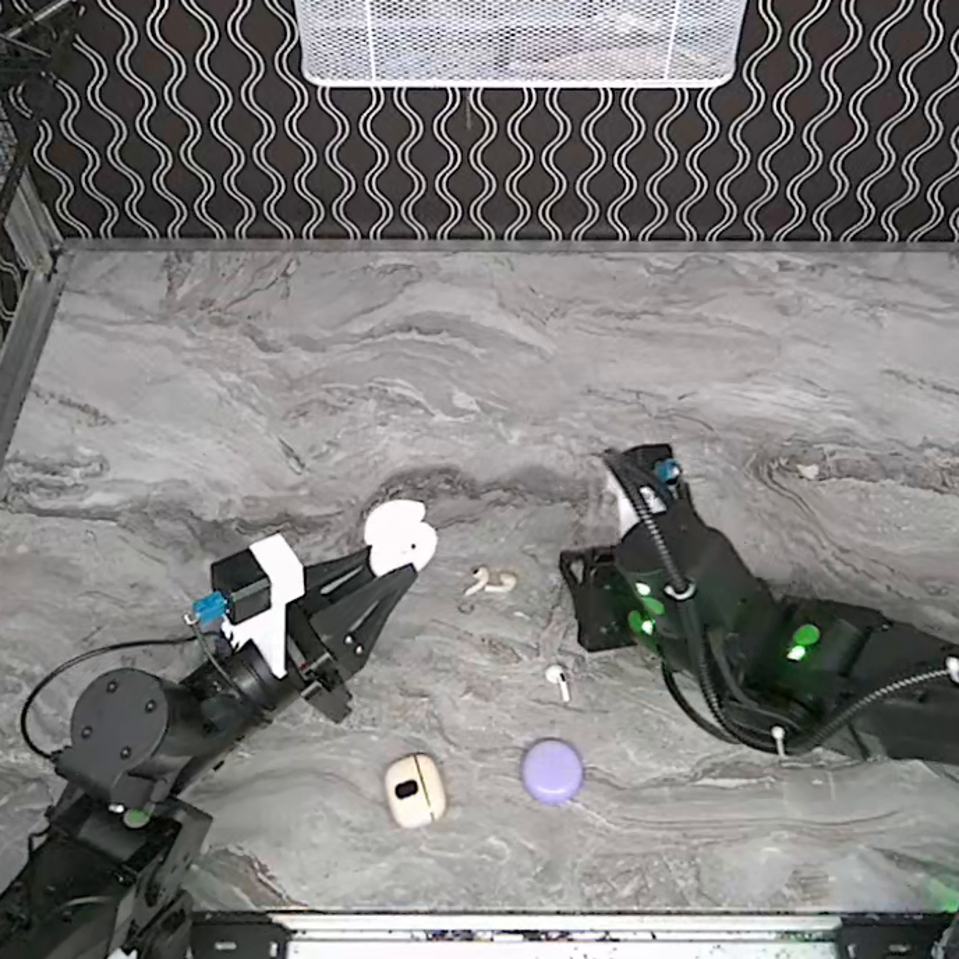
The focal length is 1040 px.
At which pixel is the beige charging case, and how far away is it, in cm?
(418, 774), 83.1 cm
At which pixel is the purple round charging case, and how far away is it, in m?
(552, 770), 0.840 m
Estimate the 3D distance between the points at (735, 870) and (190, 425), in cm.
65.3
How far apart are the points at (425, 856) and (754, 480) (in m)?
0.467
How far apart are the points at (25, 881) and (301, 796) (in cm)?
29.4
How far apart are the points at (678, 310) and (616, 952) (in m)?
0.650
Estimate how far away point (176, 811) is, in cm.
63.7
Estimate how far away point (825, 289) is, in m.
1.199
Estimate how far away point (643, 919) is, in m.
0.794
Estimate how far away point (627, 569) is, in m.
0.634
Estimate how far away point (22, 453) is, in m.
1.058
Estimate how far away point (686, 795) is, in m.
0.844
